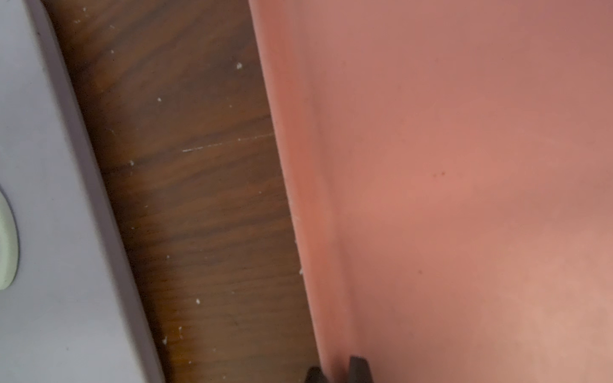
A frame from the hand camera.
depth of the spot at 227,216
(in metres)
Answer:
Relative to the camera, the spot at 227,216 sits at a depth of 0.112 meters.
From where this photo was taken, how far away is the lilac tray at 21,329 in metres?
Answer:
Relative to the camera, the lilac tray at 21,329 sits at a depth of 0.168 meters.
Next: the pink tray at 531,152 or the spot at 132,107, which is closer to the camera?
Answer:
Of the pink tray at 531,152 and the spot at 132,107, the shallower in depth is the pink tray at 531,152.
